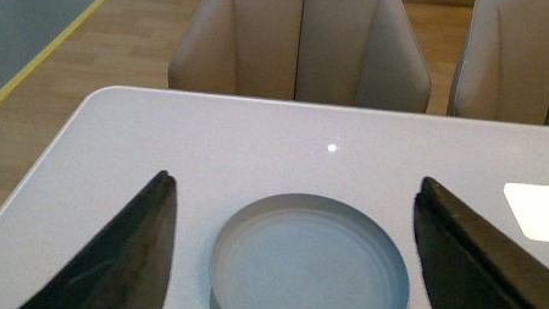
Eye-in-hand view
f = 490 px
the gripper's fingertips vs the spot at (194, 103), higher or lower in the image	lower
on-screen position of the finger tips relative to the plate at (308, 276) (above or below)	above
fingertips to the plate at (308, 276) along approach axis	10.2 inches
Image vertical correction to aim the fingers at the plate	down
